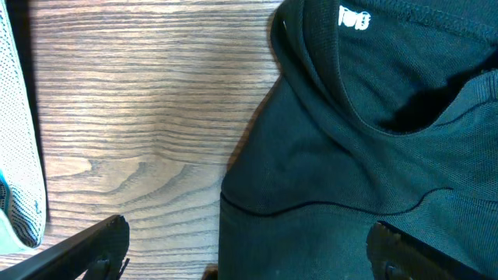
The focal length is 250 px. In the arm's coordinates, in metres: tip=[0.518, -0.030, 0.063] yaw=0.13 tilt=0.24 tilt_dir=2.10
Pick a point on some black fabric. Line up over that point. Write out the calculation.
Black fabric: at (360, 155)
Spot straight below the gripper: (257, 171)
Error right in the image ≈ 0.060 m
Error up in the image ≈ 0.012 m
Image right, in the arm's axes = (cos(yaw), sin(yaw)) = (cos(0.13), sin(0.13)) = (0.992, 0.130)
Image up, in the arm's axes = (-sin(yaw), cos(yaw)) = (-0.130, 0.992)
Move = error right × image right + error up × image up = 0.060 × (0.992, 0.130) + 0.012 × (-0.130, 0.992) = (0.058, 0.020) m
Target = tip + move = (0.518, -0.030) + (0.058, 0.020) = (0.576, -0.010) m
Distance to move = √(0.058² + 0.020²) = 0.061 m
Lined up to begin with (within 0.02 m)? 0.061 ≥ 0.02, so no
